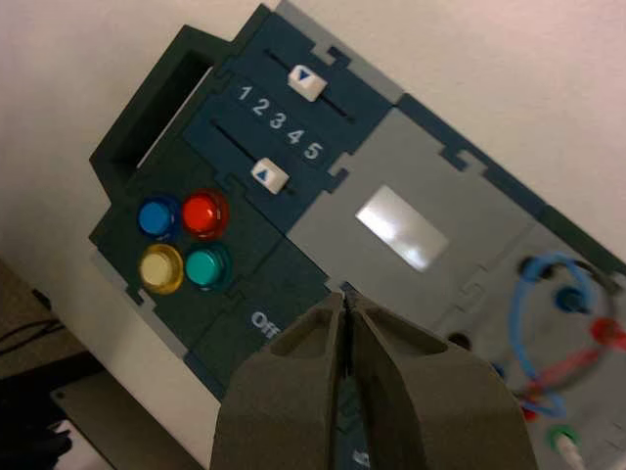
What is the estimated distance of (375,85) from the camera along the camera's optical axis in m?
0.241

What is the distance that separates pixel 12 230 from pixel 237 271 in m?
0.310

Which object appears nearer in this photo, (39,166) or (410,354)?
(410,354)

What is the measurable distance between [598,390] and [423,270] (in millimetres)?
105

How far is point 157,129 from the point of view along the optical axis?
30.6cm

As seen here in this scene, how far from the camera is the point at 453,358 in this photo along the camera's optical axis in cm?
8.5

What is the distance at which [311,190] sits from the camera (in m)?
0.250

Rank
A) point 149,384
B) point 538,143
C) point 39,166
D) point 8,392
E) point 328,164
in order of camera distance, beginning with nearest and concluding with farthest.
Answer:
point 328,164, point 538,143, point 149,384, point 39,166, point 8,392

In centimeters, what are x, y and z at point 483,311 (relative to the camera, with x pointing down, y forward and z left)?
(4.2, 22.3, -9.2)

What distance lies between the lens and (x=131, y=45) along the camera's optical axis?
0.391 m

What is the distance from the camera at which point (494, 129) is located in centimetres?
30.2

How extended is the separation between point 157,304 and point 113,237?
57 mm

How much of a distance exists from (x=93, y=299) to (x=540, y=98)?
1.374ft

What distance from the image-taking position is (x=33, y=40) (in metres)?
0.425

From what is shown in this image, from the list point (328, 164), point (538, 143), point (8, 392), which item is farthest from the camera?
point (8, 392)

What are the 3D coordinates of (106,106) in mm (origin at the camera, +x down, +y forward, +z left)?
(-123, 398, 197)

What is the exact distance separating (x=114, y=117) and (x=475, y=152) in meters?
0.330

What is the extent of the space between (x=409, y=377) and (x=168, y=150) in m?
0.244

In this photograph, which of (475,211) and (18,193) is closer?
(475,211)

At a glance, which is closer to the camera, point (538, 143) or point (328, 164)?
point (328, 164)

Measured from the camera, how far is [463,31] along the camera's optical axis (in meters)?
0.309

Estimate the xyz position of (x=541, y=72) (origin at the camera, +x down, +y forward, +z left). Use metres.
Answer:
(-0.117, 0.294, -0.165)

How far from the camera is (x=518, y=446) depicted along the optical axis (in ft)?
0.226
